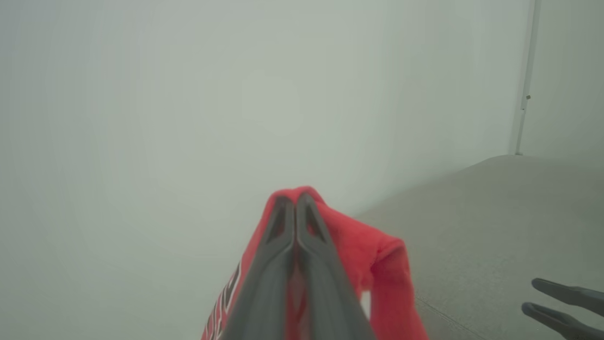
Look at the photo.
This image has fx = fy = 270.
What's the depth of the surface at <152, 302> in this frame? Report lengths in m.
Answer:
0.579 m
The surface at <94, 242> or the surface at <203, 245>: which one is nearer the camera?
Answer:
the surface at <94, 242>
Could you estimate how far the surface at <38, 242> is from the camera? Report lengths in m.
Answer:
0.437 m
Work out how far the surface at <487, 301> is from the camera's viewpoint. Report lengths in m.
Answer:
0.393 m
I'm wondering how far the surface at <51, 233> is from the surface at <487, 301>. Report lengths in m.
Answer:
0.747 m
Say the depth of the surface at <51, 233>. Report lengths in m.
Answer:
0.446 m
